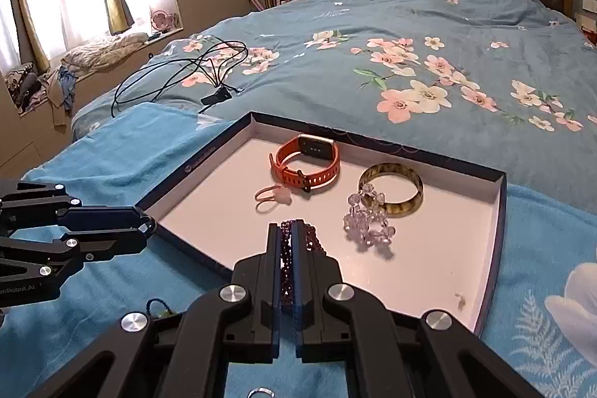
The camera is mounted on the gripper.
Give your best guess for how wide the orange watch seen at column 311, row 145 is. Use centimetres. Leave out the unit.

7

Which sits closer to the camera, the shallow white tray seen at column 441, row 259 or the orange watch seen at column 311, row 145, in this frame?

shallow white tray

